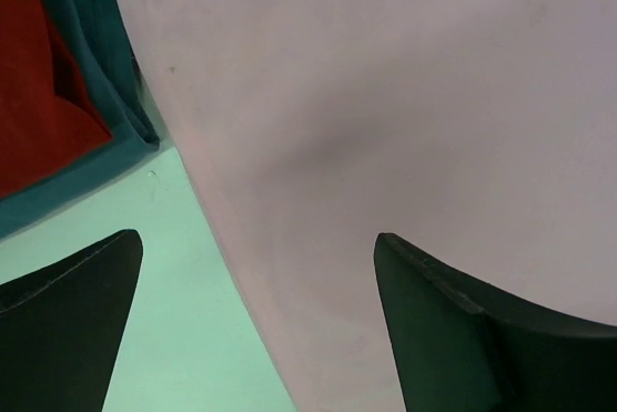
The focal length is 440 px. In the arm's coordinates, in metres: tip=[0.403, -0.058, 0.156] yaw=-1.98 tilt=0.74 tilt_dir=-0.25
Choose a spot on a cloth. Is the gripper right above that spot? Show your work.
Cloth: pixel (416, 78)
Going straight down, the gripper lands at: (294, 183)
Offset right in the picture ≈ 0.073 m
Offset up in the picture ≈ 0.066 m
Picture right, in the arm's axes = (cos(yaw), sin(yaw)) = (cos(-1.98), sin(-1.98)) = (-0.398, -0.917)
Picture up, in the arm's axes = (-sin(yaw), cos(yaw)) = (0.917, -0.398)
Move = offset right * picture right + offset up * picture up = 0.073 * (-0.398, -0.917) + 0.066 * (0.917, -0.398) = (0.031, -0.093) m
Goal = tip + move = (0.403, -0.058) + (0.031, -0.093) = (0.434, -0.151) m
Distance to move = sqrt(0.031^2 + (-0.093)^2) = 0.098 m
Lined up (within 0.02 m)? 0.098 >= 0.02, so no
